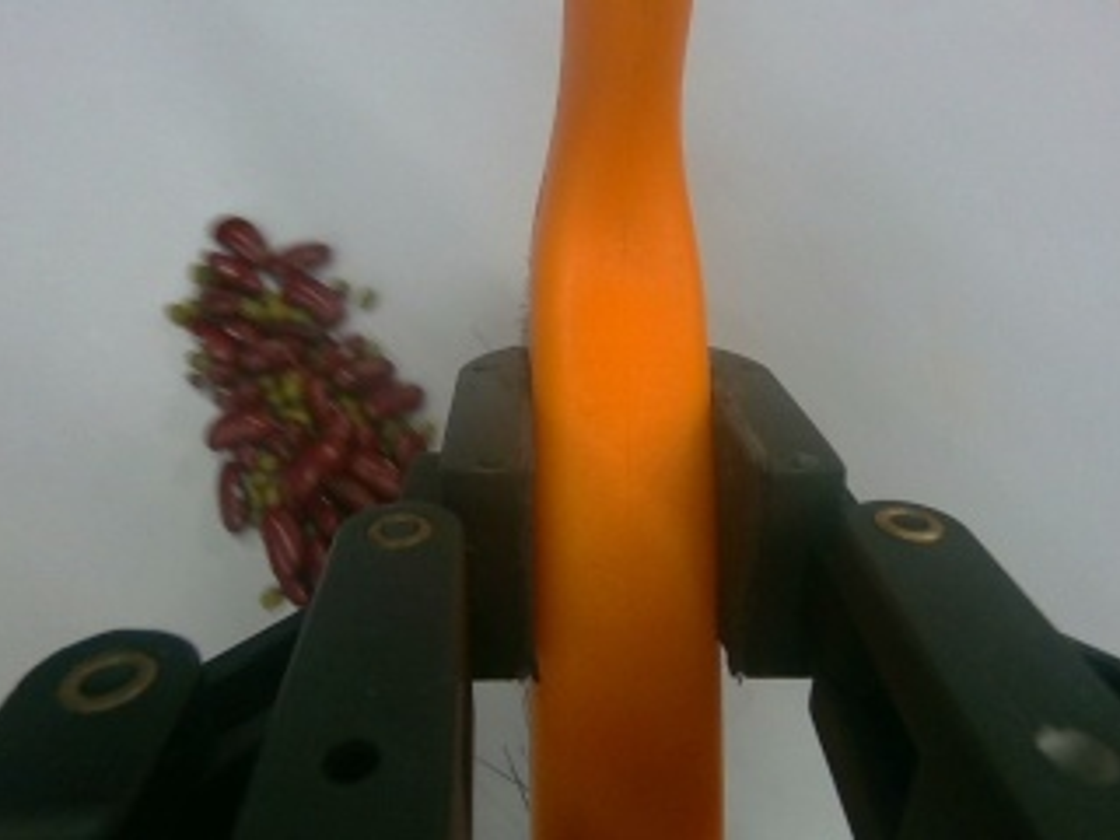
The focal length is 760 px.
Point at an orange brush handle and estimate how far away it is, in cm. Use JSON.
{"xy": [628, 740], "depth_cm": 7.9}
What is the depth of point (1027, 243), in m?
0.212
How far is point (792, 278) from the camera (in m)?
0.201
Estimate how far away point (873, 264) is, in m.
0.205
